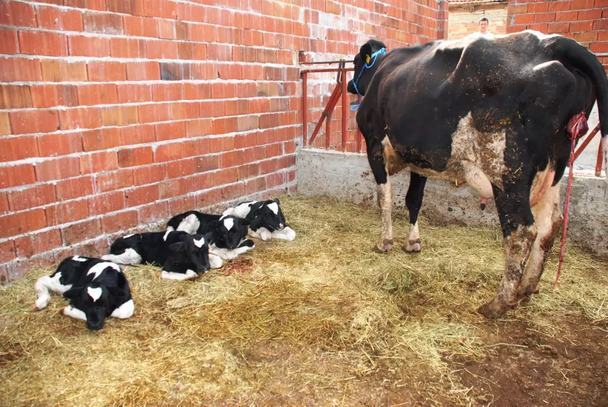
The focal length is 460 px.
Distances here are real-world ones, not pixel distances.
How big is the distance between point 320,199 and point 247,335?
3430 mm

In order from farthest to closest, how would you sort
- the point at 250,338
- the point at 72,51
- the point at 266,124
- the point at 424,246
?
the point at 266,124, the point at 424,246, the point at 72,51, the point at 250,338

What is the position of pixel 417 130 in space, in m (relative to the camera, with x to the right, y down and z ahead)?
(0.89, -0.57, 3.60)

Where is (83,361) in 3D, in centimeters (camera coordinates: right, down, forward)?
(-136, 97, 283)

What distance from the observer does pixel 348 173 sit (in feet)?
19.9

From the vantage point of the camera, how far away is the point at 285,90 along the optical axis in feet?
21.0

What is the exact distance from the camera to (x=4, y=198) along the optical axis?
3590 millimetres

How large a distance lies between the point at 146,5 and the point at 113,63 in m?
0.70

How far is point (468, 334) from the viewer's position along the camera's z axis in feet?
10.2

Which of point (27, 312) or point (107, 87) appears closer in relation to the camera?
point (27, 312)

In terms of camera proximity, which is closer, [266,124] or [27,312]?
[27,312]

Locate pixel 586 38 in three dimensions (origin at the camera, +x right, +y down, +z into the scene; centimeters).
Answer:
(470, -273, 761)

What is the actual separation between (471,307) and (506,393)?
100cm

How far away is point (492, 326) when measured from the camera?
3.25 metres

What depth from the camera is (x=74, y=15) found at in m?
3.83

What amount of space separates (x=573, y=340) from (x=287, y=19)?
16.7 ft

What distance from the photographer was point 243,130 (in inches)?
227

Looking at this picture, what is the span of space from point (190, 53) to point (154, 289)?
2556 mm

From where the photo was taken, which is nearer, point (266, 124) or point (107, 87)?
point (107, 87)

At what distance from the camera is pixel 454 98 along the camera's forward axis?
10.6 feet

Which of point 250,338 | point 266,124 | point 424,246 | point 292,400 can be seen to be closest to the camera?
point 292,400

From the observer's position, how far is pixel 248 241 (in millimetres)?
4707

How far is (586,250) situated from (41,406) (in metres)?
4.69
